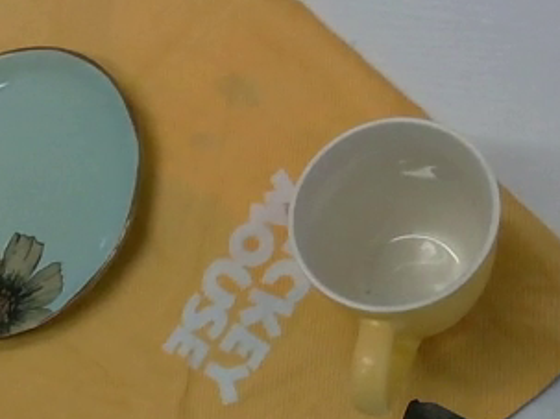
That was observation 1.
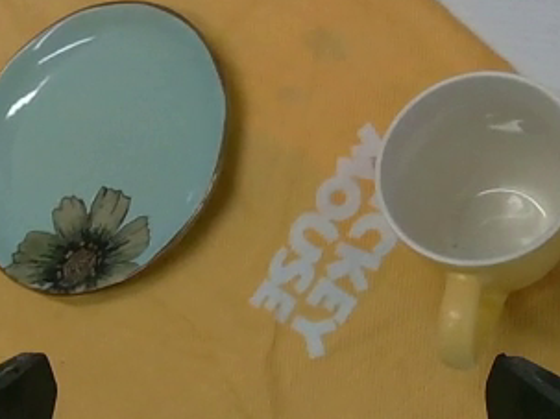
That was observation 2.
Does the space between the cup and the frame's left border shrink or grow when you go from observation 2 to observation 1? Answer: shrink
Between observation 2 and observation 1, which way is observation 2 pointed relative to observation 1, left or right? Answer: left
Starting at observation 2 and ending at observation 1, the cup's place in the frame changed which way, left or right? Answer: left
